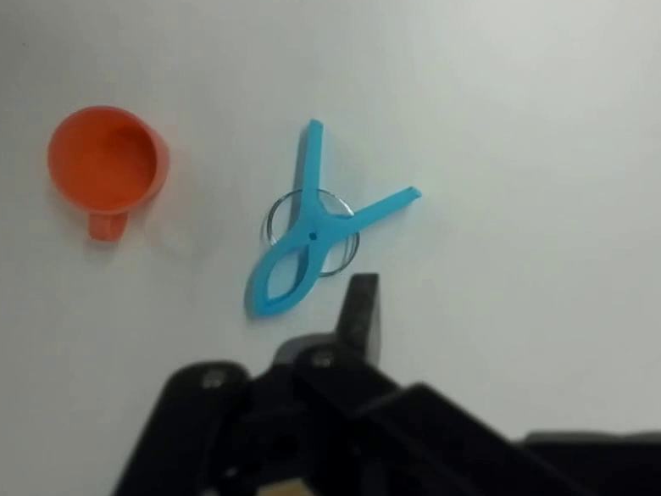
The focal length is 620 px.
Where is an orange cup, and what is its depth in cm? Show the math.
Pixel: (107, 150)
Opposite edges: (71, 202), (139, 120)
Apparent size = √((139 - 71)² + (202 - 120)²) = 107 px
Actual size ≈ 5.8 cm
Distance from the camera = focal length × actual size / apparent size = 620 × 5.8 / 107 = 33.6 cm
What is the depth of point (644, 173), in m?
0.40
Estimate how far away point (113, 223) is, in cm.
35.0
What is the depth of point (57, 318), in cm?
38.3
